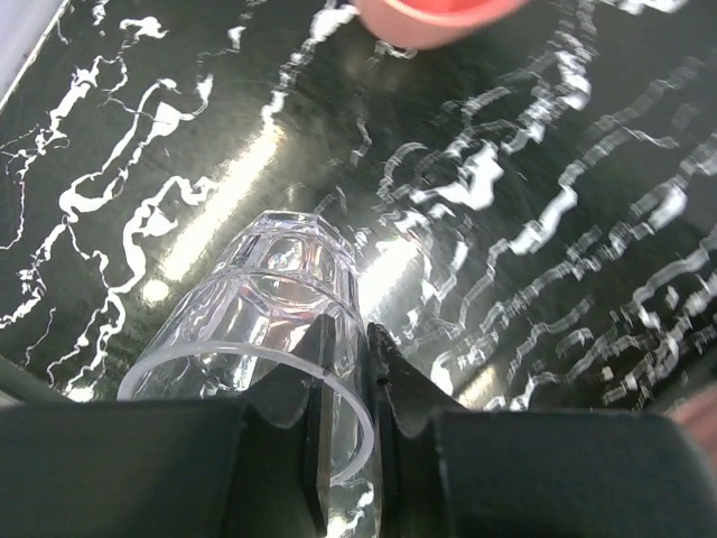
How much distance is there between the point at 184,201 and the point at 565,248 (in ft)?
0.801

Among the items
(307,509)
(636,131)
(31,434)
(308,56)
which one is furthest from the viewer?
(636,131)

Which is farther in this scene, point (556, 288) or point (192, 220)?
point (556, 288)

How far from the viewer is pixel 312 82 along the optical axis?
25.0cm

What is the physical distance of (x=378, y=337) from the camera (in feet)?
0.407

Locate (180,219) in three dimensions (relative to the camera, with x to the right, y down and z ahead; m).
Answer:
(-0.110, -0.033, 0.268)

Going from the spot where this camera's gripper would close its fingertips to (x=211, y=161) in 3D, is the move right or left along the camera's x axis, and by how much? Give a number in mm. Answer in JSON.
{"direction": "left", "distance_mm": 87}

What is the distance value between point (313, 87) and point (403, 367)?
20.1 cm

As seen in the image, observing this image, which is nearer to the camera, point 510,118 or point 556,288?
point 510,118

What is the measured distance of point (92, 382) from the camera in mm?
297

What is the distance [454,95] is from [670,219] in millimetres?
166

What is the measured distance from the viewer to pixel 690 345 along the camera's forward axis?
311 mm

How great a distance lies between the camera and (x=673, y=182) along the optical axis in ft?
0.906

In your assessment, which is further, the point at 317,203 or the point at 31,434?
the point at 317,203

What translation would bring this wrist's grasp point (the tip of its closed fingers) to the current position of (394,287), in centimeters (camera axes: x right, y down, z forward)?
(2.5, -1.0, 13.8)

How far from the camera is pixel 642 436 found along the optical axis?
0.033 metres

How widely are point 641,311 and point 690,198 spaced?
0.080 meters

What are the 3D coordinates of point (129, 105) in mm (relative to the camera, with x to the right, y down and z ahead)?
(-133, -96, 248)

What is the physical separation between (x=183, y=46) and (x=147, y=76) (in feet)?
0.088

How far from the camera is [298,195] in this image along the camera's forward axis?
0.268 metres

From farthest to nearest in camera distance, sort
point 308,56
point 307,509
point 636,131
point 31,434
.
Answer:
1. point 636,131
2. point 308,56
3. point 307,509
4. point 31,434

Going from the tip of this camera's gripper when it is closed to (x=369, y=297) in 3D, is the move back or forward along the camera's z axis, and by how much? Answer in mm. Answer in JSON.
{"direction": "forward", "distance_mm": 139}

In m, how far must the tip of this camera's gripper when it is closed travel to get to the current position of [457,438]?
0.108

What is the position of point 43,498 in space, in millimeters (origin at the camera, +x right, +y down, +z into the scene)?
(-22, 15, 30)

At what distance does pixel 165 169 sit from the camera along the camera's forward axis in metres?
0.260

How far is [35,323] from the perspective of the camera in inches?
11.15

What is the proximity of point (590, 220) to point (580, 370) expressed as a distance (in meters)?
0.109
